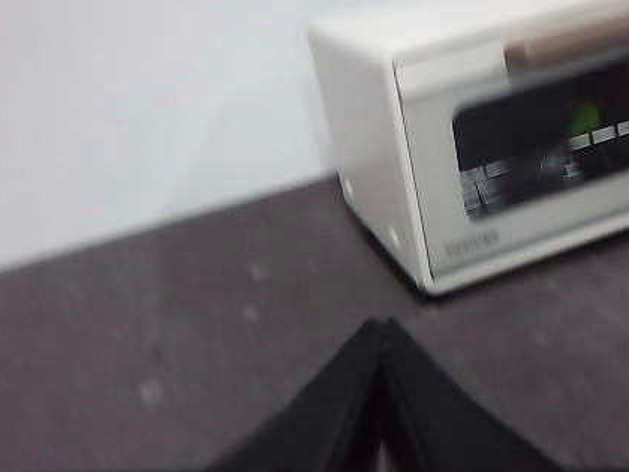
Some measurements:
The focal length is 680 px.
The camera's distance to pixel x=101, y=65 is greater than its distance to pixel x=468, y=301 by 9 inches.
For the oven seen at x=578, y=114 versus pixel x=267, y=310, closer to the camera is the oven seen at x=578, y=114.
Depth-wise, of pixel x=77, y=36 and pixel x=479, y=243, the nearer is pixel x=479, y=243.
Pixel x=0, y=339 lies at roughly 25 inches from the camera.
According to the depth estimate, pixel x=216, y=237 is 29 inches from the camera.
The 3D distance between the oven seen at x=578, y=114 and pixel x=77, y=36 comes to 20 inches.
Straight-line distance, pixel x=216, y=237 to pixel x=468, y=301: 12 inches.
